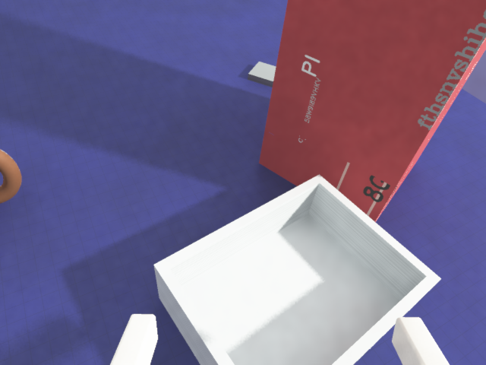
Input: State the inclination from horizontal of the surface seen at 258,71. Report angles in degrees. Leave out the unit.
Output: 0
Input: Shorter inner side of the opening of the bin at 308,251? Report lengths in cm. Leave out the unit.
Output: 9
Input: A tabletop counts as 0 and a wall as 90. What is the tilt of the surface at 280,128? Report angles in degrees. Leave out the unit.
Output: 90
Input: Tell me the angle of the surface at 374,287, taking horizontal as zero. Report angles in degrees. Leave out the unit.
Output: 0
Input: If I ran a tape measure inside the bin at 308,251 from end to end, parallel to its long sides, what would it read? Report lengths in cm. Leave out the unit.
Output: 12
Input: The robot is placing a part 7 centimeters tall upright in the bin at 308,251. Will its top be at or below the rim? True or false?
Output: false
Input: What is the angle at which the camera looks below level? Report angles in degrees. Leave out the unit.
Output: 46
